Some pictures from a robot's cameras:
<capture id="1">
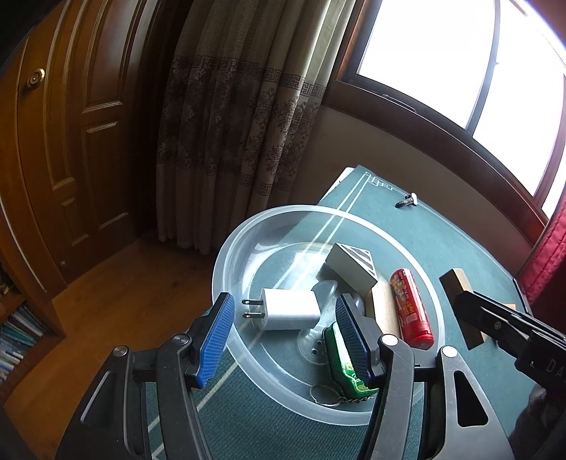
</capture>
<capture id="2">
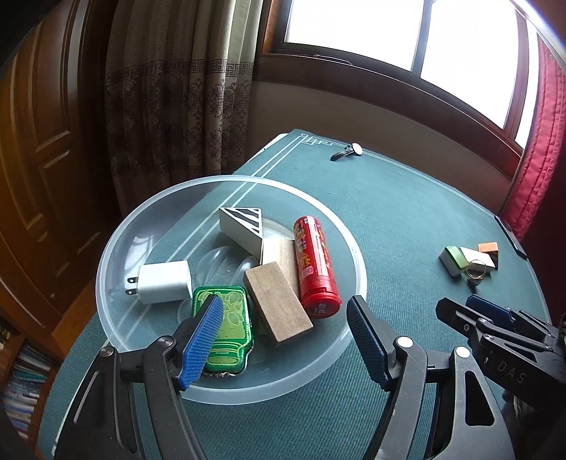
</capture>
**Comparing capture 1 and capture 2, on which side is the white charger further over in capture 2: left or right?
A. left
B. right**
A.

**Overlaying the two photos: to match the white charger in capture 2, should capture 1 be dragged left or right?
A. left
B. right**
A.

